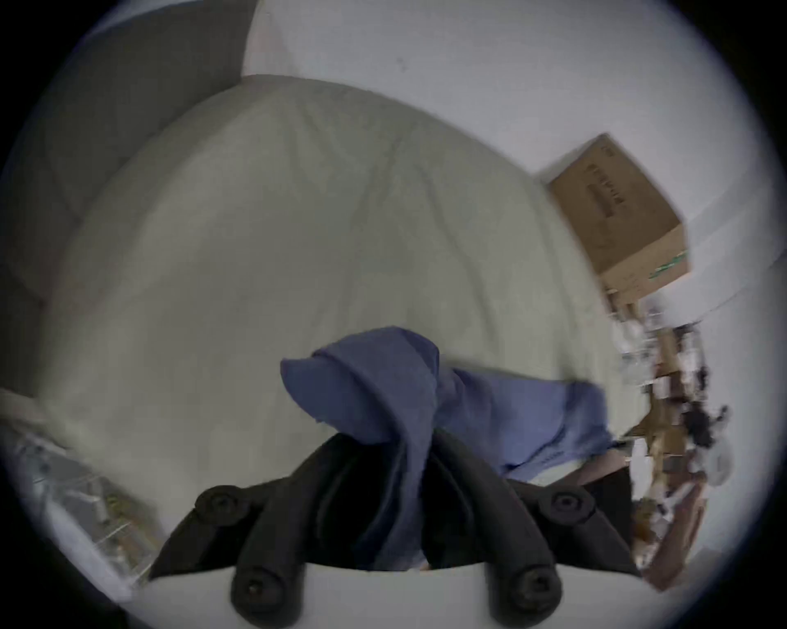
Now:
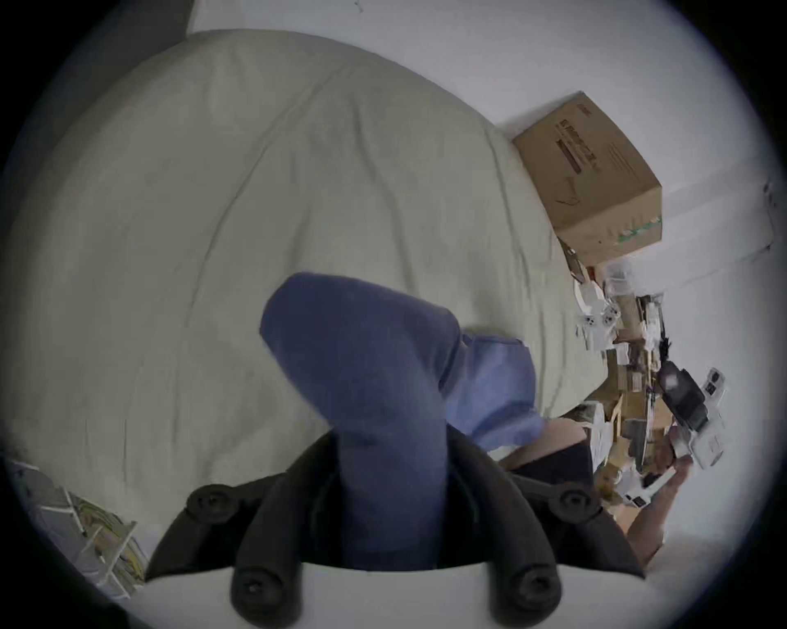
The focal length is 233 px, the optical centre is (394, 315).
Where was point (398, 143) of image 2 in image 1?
[466, 212]
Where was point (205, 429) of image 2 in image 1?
hidden
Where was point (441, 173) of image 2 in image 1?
[502, 237]
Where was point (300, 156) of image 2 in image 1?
[398, 228]
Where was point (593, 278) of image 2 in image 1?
[632, 315]
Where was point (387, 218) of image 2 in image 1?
[471, 285]
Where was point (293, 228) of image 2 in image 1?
[406, 295]
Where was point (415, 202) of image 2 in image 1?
[488, 268]
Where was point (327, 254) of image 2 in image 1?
[433, 317]
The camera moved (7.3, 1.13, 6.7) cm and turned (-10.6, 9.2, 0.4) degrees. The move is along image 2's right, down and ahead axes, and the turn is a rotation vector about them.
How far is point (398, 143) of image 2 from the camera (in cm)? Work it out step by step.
In image 1: (466, 212)
Lens distortion: too large to triangulate
Estimated depth ≈ 34.3 cm
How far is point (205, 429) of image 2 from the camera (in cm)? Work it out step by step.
In image 1: hidden, so can't triangulate
Estimated depth ≈ 13.9 cm
